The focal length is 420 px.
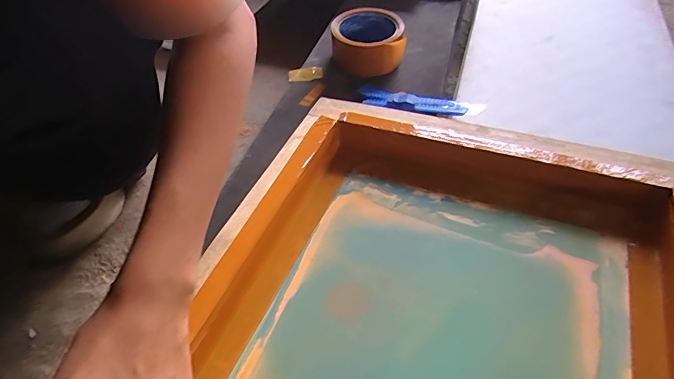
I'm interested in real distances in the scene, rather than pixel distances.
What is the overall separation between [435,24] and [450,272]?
40.7cm

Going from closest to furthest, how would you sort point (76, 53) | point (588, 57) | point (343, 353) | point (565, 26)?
point (343, 353) < point (76, 53) < point (588, 57) < point (565, 26)

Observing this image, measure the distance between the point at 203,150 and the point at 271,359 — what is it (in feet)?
0.527

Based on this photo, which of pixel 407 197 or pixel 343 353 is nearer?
pixel 343 353

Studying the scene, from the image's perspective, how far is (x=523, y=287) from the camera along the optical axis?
1.105 ft

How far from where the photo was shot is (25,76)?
18.66 inches

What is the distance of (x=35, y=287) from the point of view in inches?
17.22

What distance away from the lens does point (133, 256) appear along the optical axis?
259 mm

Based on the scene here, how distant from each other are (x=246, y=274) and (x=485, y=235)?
21.1cm

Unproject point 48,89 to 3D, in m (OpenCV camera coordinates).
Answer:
(-0.331, -0.115, 0.488)

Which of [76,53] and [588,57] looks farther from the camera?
[588,57]

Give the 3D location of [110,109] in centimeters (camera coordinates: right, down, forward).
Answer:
(-27.8, -9.9, 52.2)

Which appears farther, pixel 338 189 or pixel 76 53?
pixel 76 53

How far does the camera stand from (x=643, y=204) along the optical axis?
0.357m

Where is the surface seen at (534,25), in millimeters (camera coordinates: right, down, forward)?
(310, -256, 644)

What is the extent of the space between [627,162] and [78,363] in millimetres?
434

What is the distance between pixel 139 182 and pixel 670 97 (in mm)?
660

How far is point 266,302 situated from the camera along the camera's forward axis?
0.348 m

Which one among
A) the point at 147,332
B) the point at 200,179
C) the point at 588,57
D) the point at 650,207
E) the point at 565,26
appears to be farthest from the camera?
the point at 565,26

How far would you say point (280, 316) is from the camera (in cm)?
34.0

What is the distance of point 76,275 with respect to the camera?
445 millimetres

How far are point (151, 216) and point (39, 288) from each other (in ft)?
0.872

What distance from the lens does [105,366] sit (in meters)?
0.233
